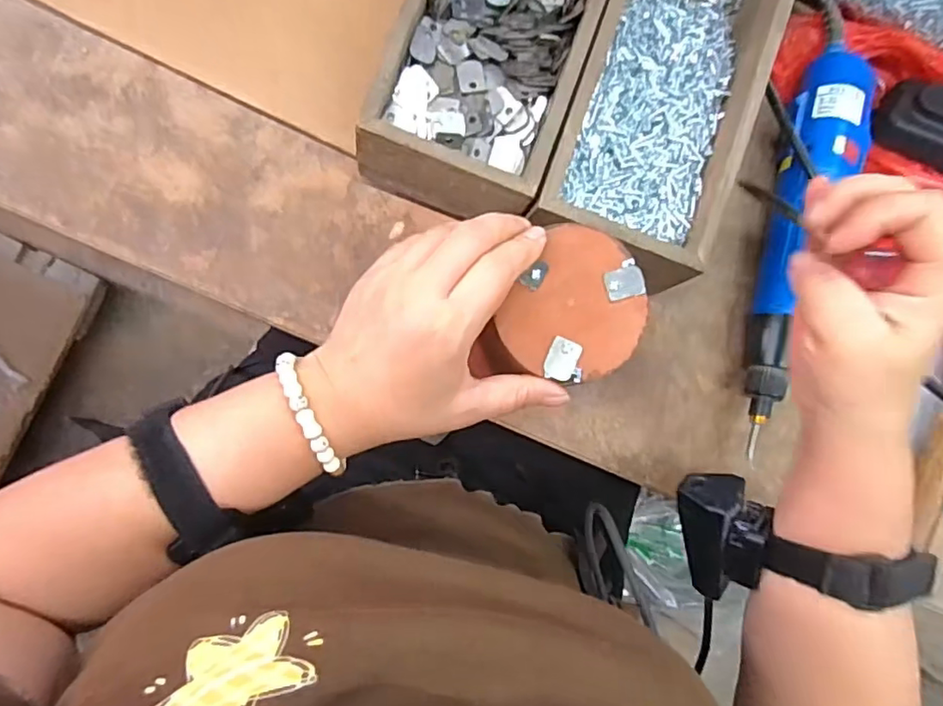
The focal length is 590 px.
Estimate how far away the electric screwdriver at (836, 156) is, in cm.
39.2
